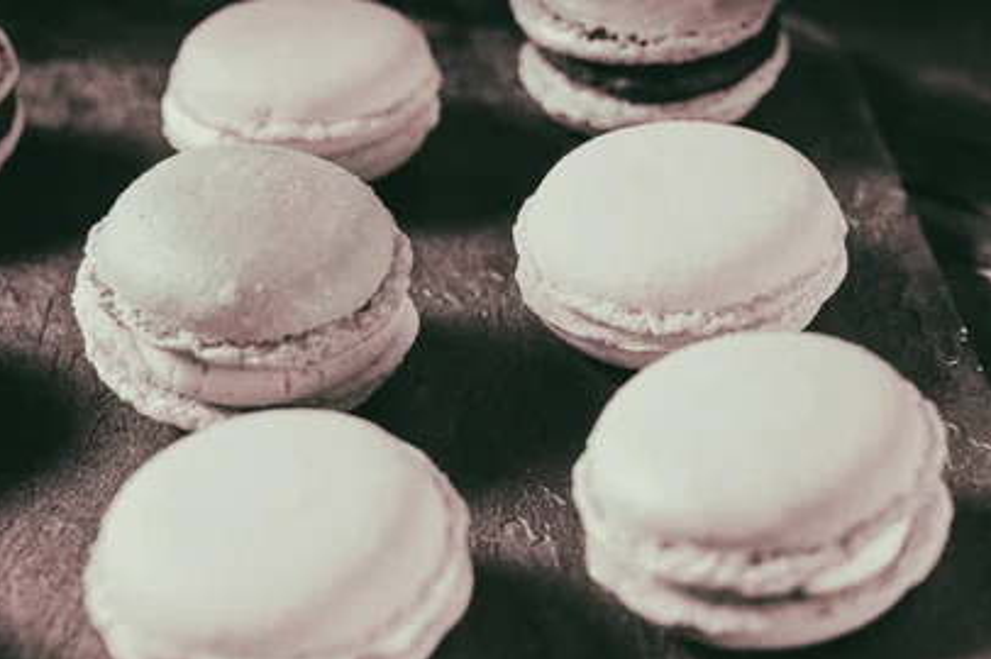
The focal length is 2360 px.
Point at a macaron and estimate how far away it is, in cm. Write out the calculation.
Pixel: (281, 567)
Opposite edges: (86, 601), (467, 538)
Apparent span = sqrt((467 - 86)^2 + (601 - 538)^2) = 386 px
True span ≈ 4.4 cm
Depth = focal length * true span / apparent span = 2360 * 4.4 / 386 = 26.9 cm
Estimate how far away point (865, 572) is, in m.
0.273
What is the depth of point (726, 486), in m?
0.267
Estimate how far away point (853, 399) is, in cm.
27.4
